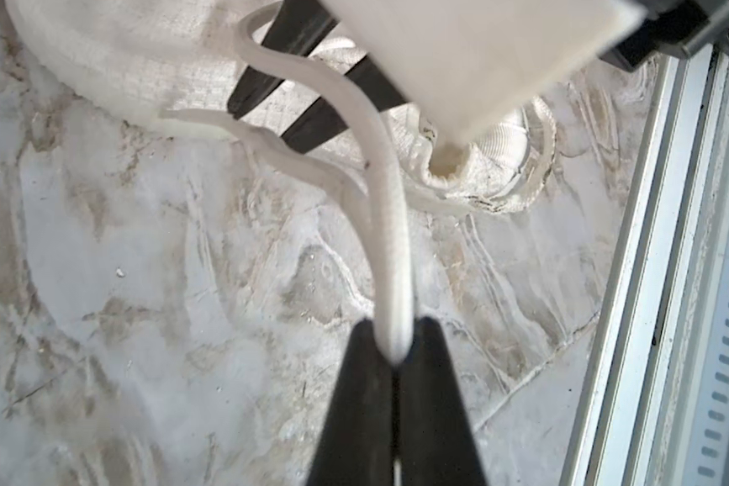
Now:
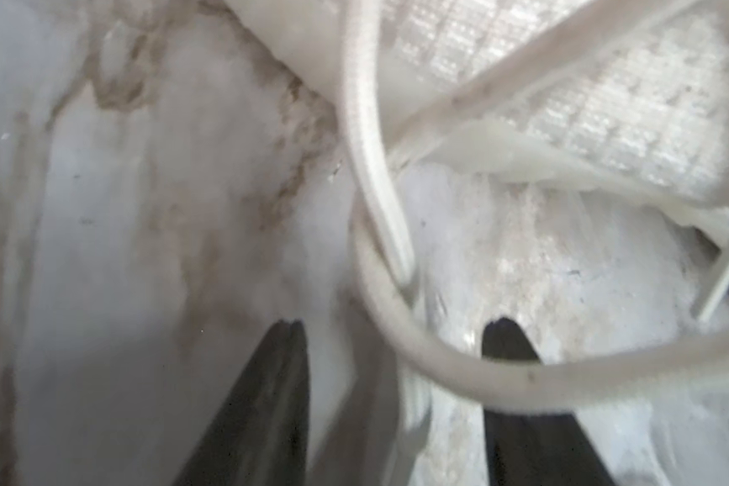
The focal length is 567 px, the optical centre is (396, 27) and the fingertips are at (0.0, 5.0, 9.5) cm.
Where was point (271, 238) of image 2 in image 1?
[127, 187]
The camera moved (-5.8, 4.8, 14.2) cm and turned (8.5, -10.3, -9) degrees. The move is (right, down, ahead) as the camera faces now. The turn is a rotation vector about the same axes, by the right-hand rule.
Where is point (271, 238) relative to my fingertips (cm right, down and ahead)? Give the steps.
Match in image 1: (127, 187)
Lens distortion: small
Corrected for the turn = (127, 187) rotated by (-8.5, 10.3, 9) degrees = (207, 231)
Disparity in x = 207 - 271 = -64 px
Pixels from centre = 207 - 396 = -189 px
Depth = (focal length * move right - pixels from centre * move ahead) / disparity = (567 * (-5.8) - (-189) * 14.2) / (-64) = (-3288.6 - (-2683.8)) / (-64) = -604.8 / (-64) = 9.4 cm
Right of the camera: about -2.1 cm
Down from the camera: about 3.3 cm
Offset = (right, down, depth) - fingertips = (-2.1, 3.3, 9.4) - (0.0, 5.0, 9.5) = (-2.1, -1.7, -0.1) cm
Between the fingers? maybe
